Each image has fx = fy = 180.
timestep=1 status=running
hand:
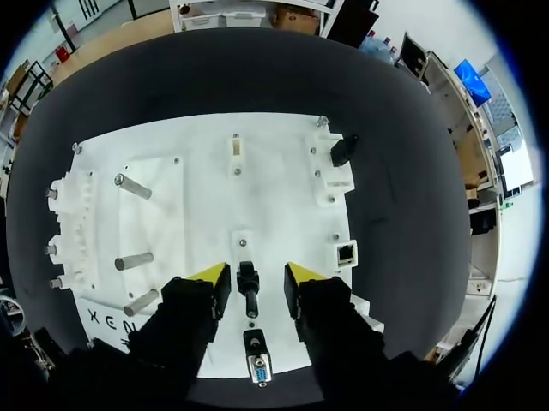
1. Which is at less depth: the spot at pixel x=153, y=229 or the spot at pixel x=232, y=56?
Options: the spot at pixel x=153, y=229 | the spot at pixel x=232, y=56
the spot at pixel x=153, y=229
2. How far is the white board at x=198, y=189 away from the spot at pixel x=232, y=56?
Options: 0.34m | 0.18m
0.18m
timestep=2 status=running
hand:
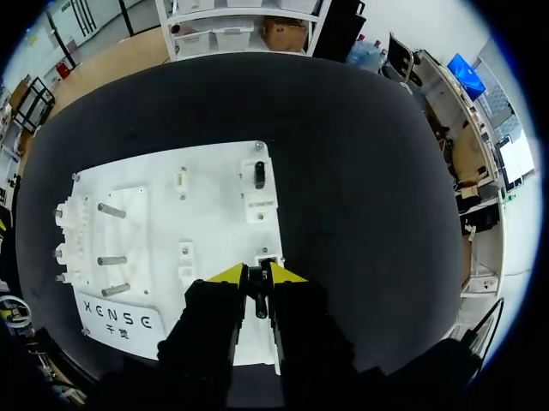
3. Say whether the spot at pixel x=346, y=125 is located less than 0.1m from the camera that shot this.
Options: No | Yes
No
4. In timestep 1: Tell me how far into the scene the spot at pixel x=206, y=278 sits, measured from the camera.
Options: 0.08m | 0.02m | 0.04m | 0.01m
0.08m
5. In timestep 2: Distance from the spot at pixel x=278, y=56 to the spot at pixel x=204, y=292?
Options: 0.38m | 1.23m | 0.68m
0.38m
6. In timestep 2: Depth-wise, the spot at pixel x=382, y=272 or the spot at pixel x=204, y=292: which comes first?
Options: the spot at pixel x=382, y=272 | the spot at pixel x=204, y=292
the spot at pixel x=204, y=292
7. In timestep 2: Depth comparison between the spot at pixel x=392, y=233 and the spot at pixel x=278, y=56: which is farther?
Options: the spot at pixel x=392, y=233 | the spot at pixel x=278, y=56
the spot at pixel x=278, y=56
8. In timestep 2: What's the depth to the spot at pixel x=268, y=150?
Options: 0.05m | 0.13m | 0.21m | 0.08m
0.21m
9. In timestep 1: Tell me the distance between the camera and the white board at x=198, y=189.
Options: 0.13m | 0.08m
0.13m
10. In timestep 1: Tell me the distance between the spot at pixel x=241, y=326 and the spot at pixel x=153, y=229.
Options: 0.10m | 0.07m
0.10m
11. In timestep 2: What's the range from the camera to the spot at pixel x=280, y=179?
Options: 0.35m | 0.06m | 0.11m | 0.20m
0.20m
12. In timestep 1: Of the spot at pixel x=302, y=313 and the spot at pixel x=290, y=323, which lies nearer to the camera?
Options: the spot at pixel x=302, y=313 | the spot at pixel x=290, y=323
the spot at pixel x=302, y=313
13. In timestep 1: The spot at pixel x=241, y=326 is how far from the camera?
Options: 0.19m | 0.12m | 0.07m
0.12m
